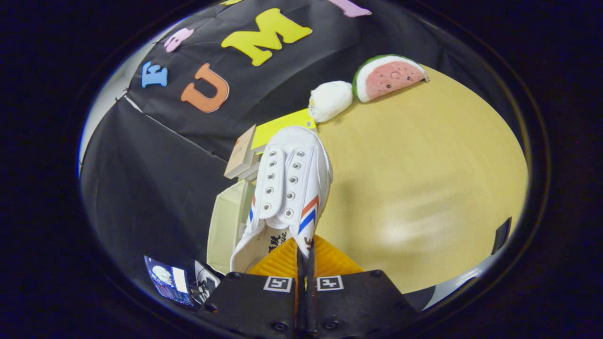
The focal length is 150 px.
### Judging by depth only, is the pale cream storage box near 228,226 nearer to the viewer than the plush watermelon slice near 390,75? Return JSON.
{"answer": false}

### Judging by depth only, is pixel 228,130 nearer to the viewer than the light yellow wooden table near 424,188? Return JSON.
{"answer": false}

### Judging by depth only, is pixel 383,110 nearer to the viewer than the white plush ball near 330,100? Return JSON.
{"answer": true}

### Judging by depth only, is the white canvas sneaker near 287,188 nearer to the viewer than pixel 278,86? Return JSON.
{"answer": true}

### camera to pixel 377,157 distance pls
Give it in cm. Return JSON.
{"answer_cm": 33.9}

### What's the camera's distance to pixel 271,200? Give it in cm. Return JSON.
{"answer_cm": 13.1}

